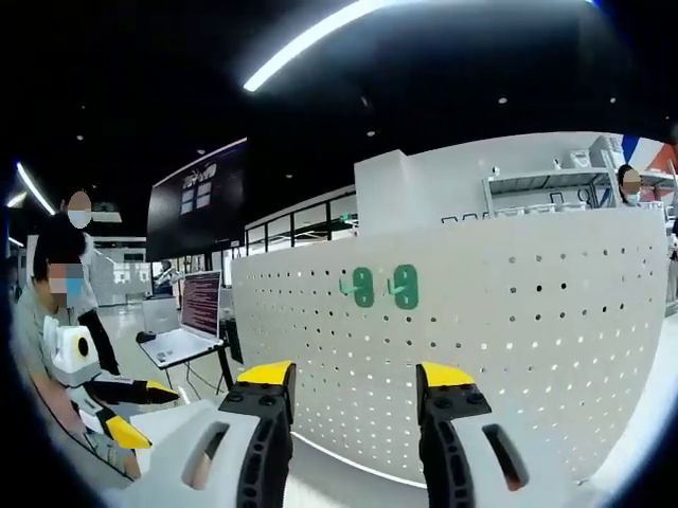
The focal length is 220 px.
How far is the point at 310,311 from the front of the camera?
0.971 feet

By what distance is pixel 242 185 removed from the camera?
57.4 centimetres

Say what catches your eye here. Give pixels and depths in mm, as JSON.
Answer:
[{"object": "laptop", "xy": [189, 323], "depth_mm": 696}]

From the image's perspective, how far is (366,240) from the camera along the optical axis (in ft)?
0.797

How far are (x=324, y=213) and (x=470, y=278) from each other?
13.660 feet

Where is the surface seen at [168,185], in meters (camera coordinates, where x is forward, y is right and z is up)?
(0.638, -0.735, 0.300)

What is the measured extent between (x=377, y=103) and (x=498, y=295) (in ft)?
8.200

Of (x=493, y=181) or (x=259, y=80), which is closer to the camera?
(x=259, y=80)

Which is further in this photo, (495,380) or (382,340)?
(382,340)

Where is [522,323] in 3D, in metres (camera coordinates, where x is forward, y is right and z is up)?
(0.150, 0.150, -0.056)

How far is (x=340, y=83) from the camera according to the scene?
1.676 meters

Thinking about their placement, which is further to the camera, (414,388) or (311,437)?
(311,437)

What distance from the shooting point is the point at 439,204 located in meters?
2.523

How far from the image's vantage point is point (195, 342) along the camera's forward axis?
59.7 cm

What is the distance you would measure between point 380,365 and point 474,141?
292.0cm

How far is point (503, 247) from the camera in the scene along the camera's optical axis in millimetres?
162

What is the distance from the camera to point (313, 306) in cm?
29.3

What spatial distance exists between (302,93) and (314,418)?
2486mm
